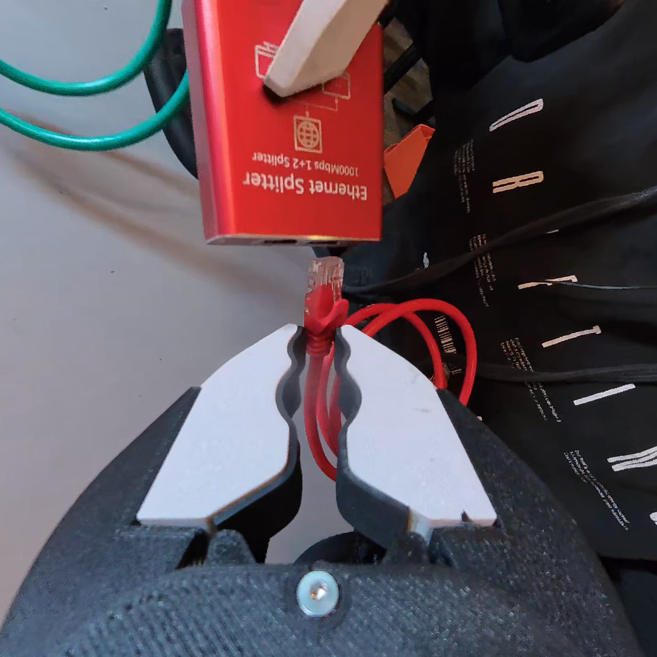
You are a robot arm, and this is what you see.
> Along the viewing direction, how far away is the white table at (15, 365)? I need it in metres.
About 0.152 metres.
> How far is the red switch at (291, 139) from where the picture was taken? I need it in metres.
About 0.102 metres.
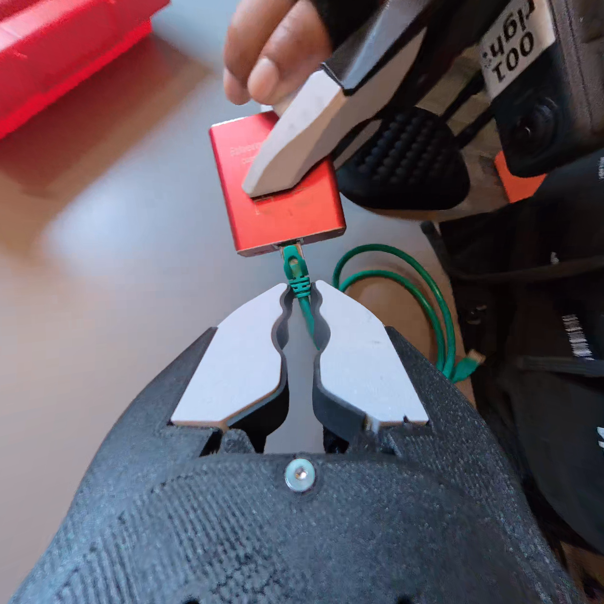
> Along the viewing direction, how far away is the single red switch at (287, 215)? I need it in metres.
About 0.125 metres.
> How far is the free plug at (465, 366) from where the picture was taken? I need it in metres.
About 0.230 metres.
